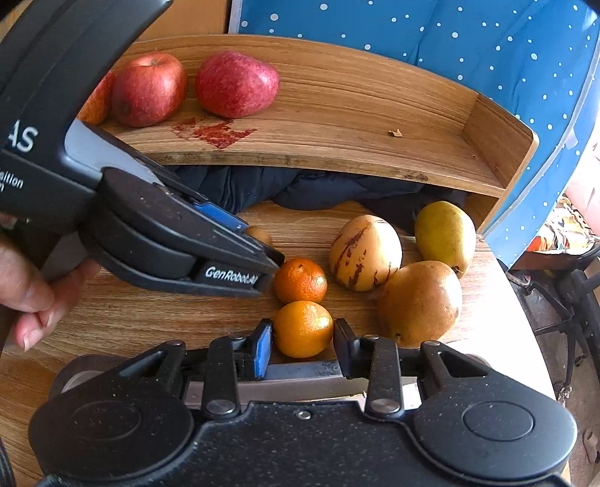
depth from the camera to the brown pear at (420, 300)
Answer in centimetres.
Estimated at 15.5 centimetres.

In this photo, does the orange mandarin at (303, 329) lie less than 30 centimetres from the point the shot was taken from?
Yes.

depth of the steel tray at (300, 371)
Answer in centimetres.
I'd estimate 14.5 centimetres.

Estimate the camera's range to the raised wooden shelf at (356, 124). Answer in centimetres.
It's 23.8 centimetres away.

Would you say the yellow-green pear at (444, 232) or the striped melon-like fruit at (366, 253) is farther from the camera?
The yellow-green pear is further away.

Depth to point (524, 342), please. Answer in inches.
About 7.6 inches.

